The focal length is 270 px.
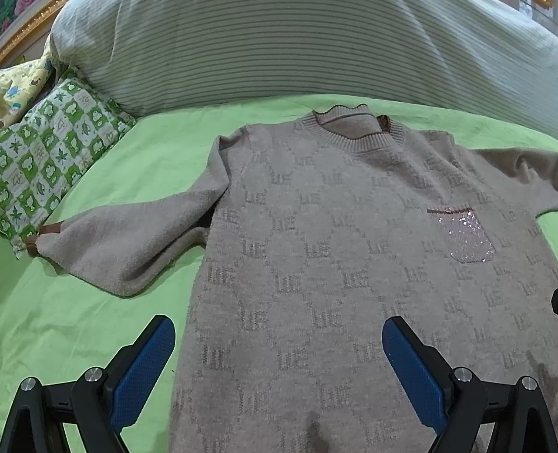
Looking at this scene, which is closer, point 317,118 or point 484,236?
point 484,236

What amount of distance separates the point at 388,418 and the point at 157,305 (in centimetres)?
26.6

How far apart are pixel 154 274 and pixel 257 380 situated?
16.8 centimetres

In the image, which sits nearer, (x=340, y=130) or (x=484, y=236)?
(x=484, y=236)

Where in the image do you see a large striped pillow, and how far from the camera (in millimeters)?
(304, 28), 373 millimeters

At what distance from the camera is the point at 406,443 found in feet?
0.510

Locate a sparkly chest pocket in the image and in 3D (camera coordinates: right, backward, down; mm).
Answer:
[469,234], at (246, -284, 7)

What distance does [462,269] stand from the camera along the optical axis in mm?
263

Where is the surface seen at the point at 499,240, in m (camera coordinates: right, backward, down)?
(0.298, -0.273, 0.014)

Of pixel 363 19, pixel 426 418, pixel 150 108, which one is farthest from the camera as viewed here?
pixel 150 108

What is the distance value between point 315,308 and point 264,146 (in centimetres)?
25.0

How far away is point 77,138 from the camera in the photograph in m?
0.389

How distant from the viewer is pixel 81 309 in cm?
26.5

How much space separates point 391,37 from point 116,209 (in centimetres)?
50.1

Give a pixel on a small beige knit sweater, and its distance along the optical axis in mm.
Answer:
(327, 263), 279 mm

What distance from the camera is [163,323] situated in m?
0.098

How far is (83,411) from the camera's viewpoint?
4.5 centimetres

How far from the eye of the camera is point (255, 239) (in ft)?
0.973

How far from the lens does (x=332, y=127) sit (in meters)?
0.400

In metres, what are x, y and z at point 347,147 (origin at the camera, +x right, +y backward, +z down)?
(0.101, -0.377, -0.117)

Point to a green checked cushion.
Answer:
(40, 162)
